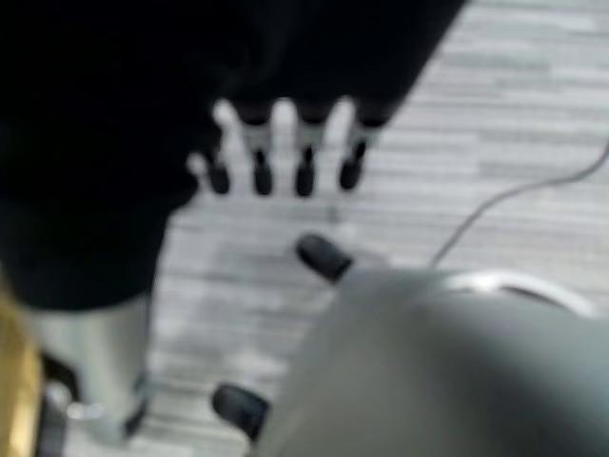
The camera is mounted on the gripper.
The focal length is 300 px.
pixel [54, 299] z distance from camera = 13.6 cm
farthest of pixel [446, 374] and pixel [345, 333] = Pixel [345, 333]
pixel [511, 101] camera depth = 58.0 cm
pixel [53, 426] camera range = 58.6 cm
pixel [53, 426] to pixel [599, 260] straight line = 105.7 cm
